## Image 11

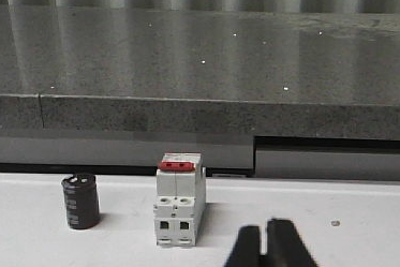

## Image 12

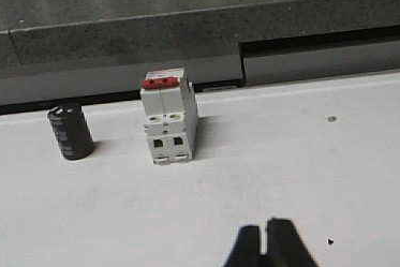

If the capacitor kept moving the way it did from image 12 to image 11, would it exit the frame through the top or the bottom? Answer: The bottom
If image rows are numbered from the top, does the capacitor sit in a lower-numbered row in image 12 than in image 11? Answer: Yes
